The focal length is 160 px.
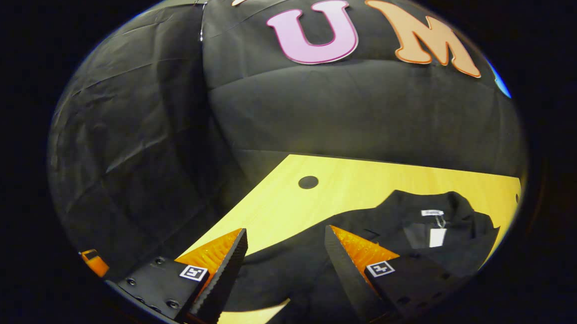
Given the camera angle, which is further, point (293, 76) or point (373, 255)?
point (293, 76)

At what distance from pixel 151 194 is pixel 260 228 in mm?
587

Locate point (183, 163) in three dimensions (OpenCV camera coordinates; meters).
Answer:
(-0.487, -0.005, 0.658)

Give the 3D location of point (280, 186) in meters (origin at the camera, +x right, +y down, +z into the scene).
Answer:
(-0.021, 0.072, 0.432)

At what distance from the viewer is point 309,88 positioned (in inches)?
19.13

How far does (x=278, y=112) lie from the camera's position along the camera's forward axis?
583mm

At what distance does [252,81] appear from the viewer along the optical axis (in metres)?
0.561

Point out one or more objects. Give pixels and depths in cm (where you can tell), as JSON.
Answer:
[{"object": "yellow wooden table", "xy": [365, 181], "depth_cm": 37.6}, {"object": "black long-sleeved garment", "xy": [415, 240]}]

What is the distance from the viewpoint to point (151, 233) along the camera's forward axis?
0.449m

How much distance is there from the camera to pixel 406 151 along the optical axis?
16.89 inches

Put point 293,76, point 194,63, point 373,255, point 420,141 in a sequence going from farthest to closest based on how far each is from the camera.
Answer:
point 194,63 > point 293,76 > point 420,141 > point 373,255

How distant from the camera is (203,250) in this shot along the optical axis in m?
0.088

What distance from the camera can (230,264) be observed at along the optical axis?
0.270ft

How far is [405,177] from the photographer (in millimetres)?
347

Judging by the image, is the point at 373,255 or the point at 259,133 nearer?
the point at 373,255

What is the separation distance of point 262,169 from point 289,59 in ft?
1.857

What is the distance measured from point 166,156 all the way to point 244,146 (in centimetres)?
37.6

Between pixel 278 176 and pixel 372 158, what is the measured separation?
32.0 centimetres
